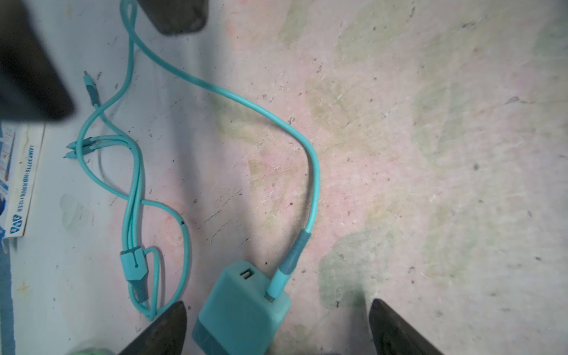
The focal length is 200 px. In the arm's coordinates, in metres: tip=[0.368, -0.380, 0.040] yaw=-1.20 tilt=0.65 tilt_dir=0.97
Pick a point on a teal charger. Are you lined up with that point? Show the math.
Teal charger: pixel (239, 319)
Going straight down, the gripper lands at: (281, 300)
Offset right in the image ≈ -0.021 m
Offset up in the image ≈ -0.010 m
Image right, in the arm's axes = (cos(yaw), sin(yaw)) = (cos(-1.20), sin(-1.20)) = (0.362, -0.932)
Image up, in the arm's axes = (-sin(yaw), cos(yaw)) = (0.932, 0.362)
Move = offset right · image right + offset up · image up = -0.021 · (0.362, -0.932) + (-0.010) · (0.932, 0.362) = (-0.017, 0.016) m
New position = tip + move = (0.368, -0.380) + (-0.017, 0.016) = (0.351, -0.364) m
Distance to move = √((-0.017)² + 0.016²) = 0.023 m
Lined up (within 0.02 m)? 0.023 ≥ 0.02, so no
